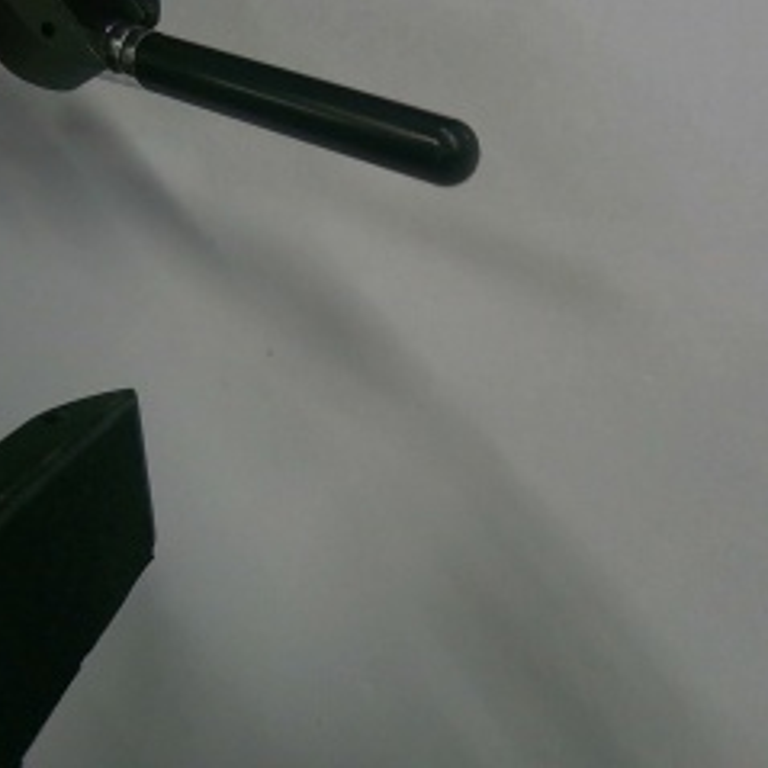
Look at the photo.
How far from the camera would you say the black makeup brush seen at (62, 36) is? Tell me briefly.

Around 5.4 inches.

What would you say the width of the glossy black cylindrical handle is? Tell me briefly.

Around 0.4 inches, I'd say.

How far is the glossy black cylindrical handle from where the picture was taken? Tell me briefly.

About 4.9 inches from the camera.

